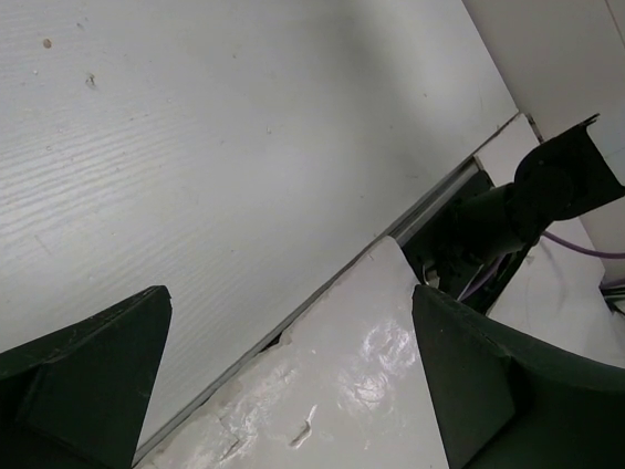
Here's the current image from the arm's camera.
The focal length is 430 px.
which of the spot at pixel column 12, row 154 and the spot at pixel column 562, row 139 does the camera see from farther away
=> The spot at pixel column 562, row 139
Where along the depth axis is the spot at pixel column 413, row 357, counting from the camera?
=> 0.341 m
Give the depth of the spot at pixel column 576, row 272 relative to the camera.
=> 0.603 m
The spot at pixel column 594, row 339 — depth?
=> 0.582 m
depth of the spot at pixel column 608, row 212
=> 0.630 m
What's the z-distance of the spot at pixel column 323, row 414 from the camera?
=> 0.280 m
Distance between the spot at pixel column 413, row 357 and the spot at pixel column 12, row 154 please
=> 0.296 m
